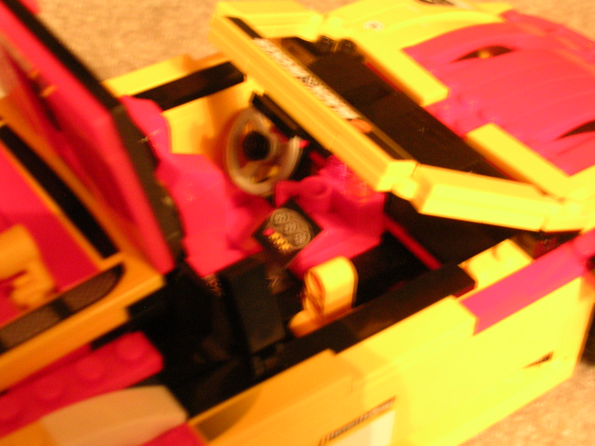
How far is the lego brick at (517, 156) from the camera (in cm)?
30.4
